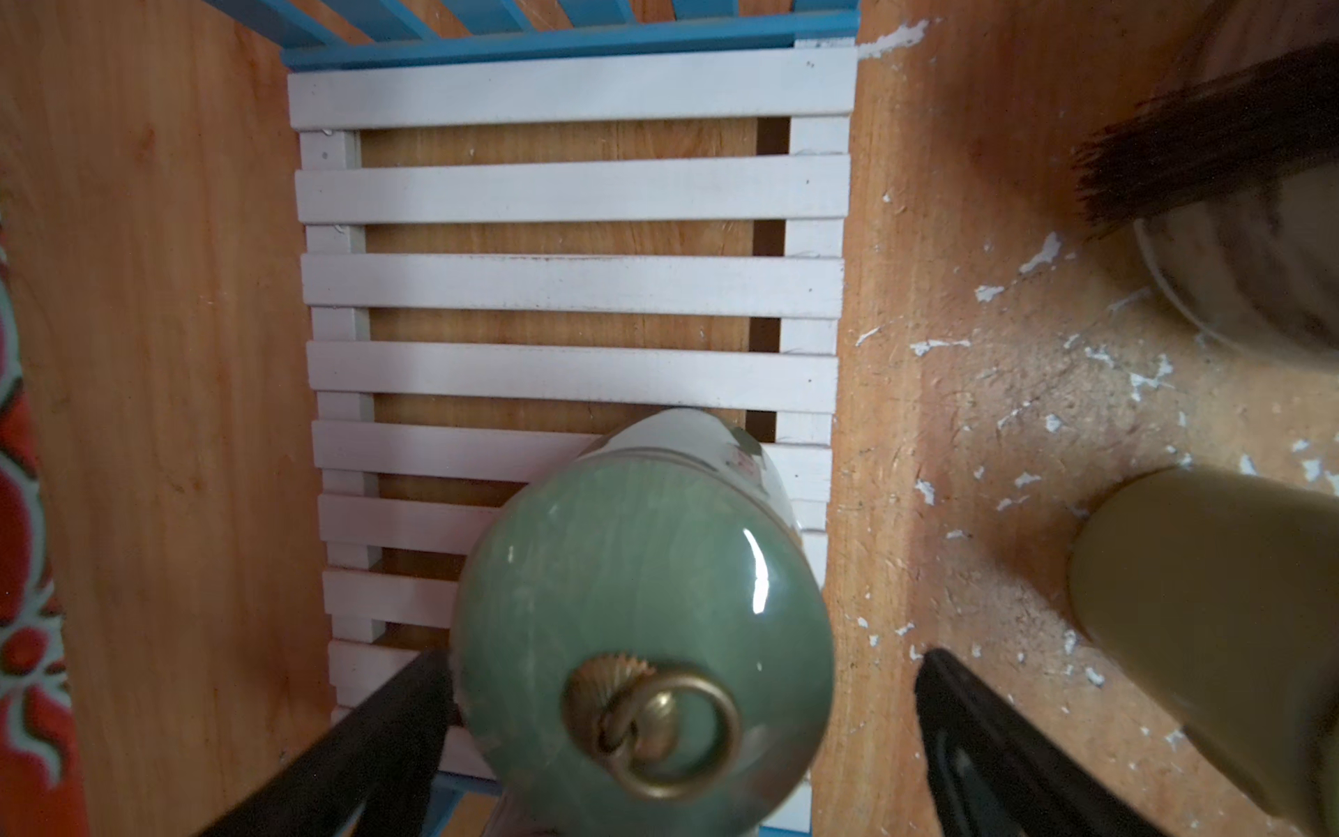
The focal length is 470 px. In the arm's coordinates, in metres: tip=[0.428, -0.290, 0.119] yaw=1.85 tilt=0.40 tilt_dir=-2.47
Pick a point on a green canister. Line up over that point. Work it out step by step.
Green canister: pixel (644, 632)
Where the gripper would land: (677, 669)
Offset right in the image ≈ -0.004 m
Offset up in the image ≈ 0.015 m
Image right, in the arm's axes = (cos(yaw), sin(yaw)) = (cos(1.85), sin(1.85)) = (-0.276, 0.961)
Image up, in the arm's axes = (-sin(yaw), cos(yaw)) = (-0.961, -0.276)
Move = offset right * image right + offset up * image up = -0.004 * (-0.276, 0.961) + 0.015 * (-0.961, -0.276) = (-0.013, -0.008) m
Target = tip + move = (0.428, -0.290) + (-0.013, -0.008) = (0.415, -0.298) m
Distance to move = sqrt((-0.013)^2 + (-0.008)^2) = 0.015 m
Lined up before moving (within 0.02 m)? 0.015 < 0.02, so yes
